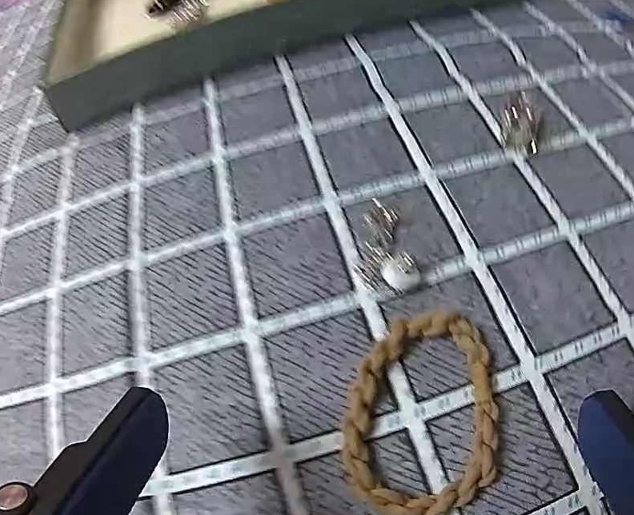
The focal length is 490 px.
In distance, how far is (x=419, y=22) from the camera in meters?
0.253

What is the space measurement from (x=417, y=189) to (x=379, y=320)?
0.187 feet

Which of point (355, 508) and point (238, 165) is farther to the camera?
point (238, 165)

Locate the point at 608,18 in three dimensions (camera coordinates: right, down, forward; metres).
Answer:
(0.182, -0.154, 0.248)

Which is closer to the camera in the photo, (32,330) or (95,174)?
(32,330)

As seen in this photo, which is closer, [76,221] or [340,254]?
[340,254]

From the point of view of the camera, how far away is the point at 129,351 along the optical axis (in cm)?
16.1

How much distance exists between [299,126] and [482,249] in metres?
0.098

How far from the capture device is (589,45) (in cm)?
23.0

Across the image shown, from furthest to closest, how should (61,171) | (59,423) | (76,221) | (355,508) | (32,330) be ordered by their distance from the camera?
(61,171)
(76,221)
(32,330)
(59,423)
(355,508)

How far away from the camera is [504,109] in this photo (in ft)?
0.670

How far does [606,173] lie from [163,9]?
28.1 cm

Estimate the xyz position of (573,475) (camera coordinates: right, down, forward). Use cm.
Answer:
(7.1, 6.3, 11.7)

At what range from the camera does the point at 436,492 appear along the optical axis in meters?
0.122

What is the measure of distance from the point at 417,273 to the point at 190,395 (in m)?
0.083

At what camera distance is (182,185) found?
202 mm

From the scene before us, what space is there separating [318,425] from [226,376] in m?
0.034

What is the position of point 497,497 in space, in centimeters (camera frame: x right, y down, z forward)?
(4.8, 6.7, 11.8)

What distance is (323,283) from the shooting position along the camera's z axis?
6.55 inches

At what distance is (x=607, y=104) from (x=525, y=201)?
8.5 centimetres

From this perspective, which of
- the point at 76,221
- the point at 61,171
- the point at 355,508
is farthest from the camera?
the point at 61,171

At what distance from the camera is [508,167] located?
185mm

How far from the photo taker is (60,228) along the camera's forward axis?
201mm
